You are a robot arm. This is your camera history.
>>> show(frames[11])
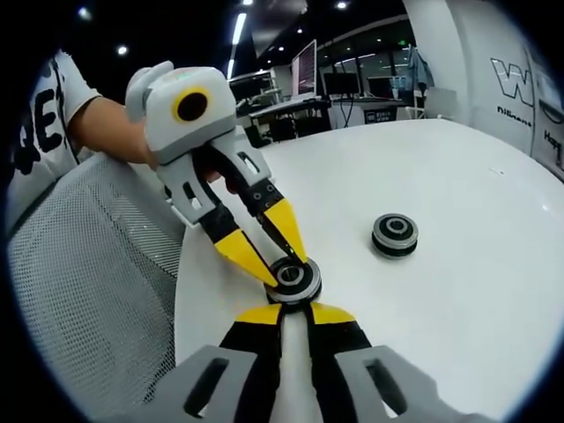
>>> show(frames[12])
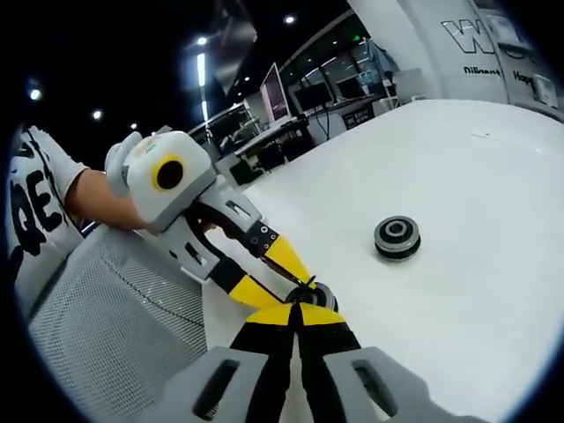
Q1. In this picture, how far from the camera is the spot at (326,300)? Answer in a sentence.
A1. That's 122mm.

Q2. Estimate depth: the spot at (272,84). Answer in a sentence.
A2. It's about 626mm away.

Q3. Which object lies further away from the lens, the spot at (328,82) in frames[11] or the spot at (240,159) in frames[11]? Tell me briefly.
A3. The spot at (328,82) in frames[11], by depth.

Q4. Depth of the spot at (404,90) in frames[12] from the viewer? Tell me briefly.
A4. Looks like 1516mm.

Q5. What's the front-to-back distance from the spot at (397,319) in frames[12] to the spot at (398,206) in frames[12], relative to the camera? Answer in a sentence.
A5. The spot at (398,206) in frames[12] is 91mm farther back.

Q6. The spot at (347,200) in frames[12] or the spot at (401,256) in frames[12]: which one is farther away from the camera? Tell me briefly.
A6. Probably the spot at (347,200) in frames[12].

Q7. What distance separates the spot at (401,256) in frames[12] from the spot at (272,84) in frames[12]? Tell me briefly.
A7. Best guess: 778mm.

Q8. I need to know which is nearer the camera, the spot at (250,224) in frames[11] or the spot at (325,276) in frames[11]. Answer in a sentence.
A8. The spot at (325,276) in frames[11] is the nearer one.

